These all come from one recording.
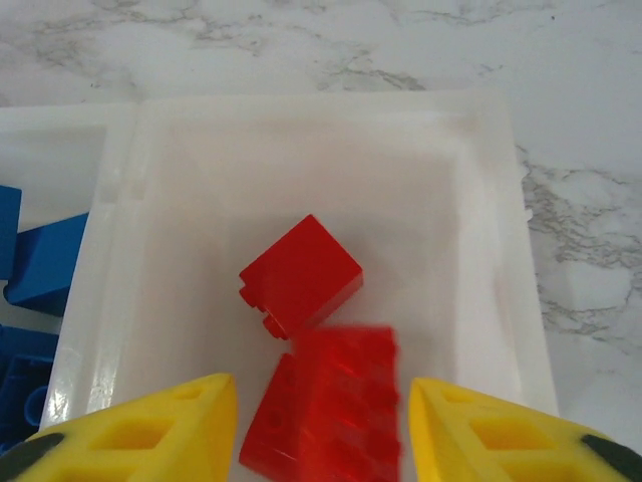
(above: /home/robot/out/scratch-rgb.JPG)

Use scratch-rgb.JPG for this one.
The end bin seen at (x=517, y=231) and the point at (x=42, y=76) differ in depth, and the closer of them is the end bin seen at (x=517, y=231).
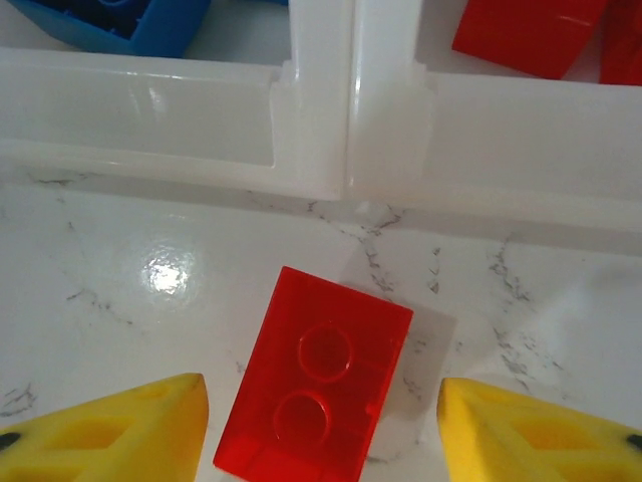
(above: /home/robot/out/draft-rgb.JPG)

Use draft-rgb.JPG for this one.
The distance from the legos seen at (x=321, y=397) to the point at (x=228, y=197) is 66 mm.
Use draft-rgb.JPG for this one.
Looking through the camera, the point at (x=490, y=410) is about 72 mm away.
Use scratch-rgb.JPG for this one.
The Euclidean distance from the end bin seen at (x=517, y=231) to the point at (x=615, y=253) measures 111 mm.
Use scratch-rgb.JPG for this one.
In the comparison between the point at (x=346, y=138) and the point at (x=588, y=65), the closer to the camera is the point at (x=346, y=138).
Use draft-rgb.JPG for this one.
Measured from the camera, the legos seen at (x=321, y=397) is 89 mm away.
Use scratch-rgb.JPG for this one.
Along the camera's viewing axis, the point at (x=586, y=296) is 180 mm out.
